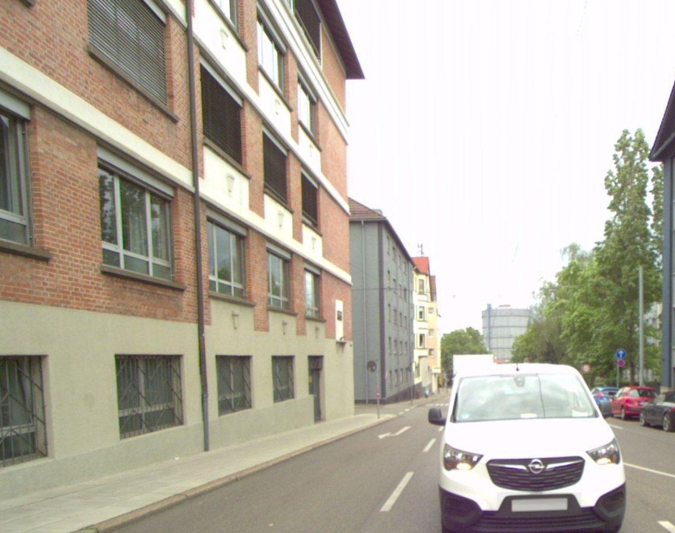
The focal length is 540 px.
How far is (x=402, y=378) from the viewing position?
50009 millimetres

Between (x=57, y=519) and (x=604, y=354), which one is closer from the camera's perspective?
(x=57, y=519)

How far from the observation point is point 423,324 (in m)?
65.2

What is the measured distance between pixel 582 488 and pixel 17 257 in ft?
27.7

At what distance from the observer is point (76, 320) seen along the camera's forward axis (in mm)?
10132

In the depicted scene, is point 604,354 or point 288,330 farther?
point 604,354

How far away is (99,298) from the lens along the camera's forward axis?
10.9 metres

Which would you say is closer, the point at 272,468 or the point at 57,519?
the point at 57,519

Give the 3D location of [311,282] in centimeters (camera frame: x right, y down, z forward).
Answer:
(-92, 77, 2489)

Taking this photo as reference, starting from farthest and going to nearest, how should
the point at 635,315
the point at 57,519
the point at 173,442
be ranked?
the point at 635,315 → the point at 173,442 → the point at 57,519

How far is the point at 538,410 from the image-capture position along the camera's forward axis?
235 inches

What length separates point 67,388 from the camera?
9658 mm

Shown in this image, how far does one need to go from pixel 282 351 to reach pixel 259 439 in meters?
3.52

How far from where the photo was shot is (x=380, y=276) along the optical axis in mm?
41195

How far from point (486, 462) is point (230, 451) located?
11.1 metres

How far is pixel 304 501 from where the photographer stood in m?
8.13

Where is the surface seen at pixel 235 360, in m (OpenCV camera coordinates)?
(-2.72, 2.68, 16.04)

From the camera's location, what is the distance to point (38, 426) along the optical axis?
918 cm

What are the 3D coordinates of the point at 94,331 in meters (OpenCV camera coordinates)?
(-3.99, 1.22, 10.51)

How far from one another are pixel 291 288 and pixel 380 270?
20.8 meters

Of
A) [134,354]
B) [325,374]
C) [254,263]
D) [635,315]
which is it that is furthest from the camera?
[635,315]

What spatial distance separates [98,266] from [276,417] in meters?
8.59

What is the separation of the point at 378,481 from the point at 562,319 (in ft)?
139
